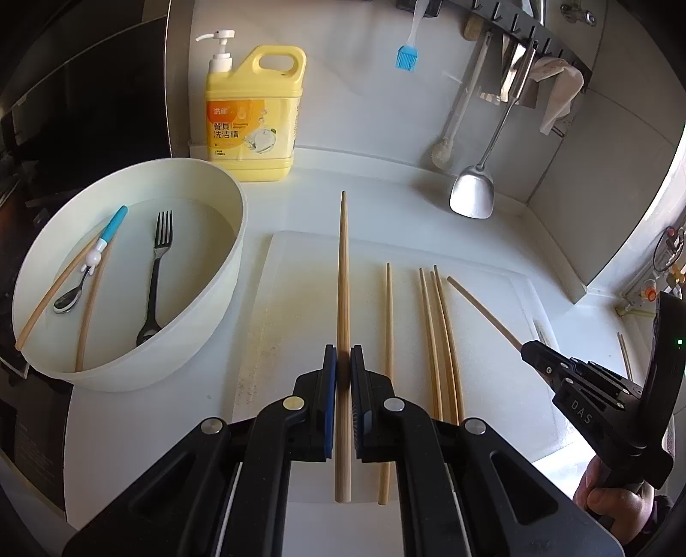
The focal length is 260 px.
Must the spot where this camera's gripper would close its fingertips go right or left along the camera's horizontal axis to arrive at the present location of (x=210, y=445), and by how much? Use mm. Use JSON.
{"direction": "left", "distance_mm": 35}

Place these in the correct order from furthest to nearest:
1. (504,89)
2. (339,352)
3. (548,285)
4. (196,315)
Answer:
(548,285)
(504,89)
(196,315)
(339,352)

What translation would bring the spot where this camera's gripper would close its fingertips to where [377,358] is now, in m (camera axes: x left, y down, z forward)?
(-0.029, 0.028, 0.091)

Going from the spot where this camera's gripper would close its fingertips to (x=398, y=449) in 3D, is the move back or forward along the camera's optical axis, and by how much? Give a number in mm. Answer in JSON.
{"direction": "back", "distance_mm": 70}

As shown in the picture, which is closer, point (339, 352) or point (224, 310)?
point (339, 352)

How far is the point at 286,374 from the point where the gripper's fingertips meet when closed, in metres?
0.089

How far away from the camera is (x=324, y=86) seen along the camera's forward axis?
1.082ft

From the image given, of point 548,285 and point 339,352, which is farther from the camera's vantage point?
point 548,285

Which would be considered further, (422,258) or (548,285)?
(548,285)

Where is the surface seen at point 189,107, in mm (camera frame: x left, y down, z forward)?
(267, -311, 319)

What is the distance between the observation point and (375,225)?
359 mm

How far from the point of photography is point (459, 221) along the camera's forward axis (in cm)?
42.4

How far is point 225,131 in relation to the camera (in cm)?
29.6

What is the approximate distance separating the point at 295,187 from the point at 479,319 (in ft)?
1.058

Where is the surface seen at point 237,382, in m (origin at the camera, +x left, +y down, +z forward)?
(0.084, 0.076, 0.186)

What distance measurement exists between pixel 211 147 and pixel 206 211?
0.120 metres

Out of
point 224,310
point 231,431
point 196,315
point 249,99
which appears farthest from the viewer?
point 249,99

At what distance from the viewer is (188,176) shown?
0.267 meters

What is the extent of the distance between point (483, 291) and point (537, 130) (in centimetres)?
40.3

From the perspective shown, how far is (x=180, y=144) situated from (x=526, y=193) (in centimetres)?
72.9

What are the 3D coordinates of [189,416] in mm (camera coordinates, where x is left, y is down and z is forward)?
(122, 103, 163)

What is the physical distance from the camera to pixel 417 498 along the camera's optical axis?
0.130 feet

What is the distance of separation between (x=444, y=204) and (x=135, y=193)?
1.677 ft

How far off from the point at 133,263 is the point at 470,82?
1.820 feet

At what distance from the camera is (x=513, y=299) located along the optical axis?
0.310 metres

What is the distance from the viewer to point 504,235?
1.440ft

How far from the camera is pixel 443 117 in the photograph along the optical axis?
0.371 metres
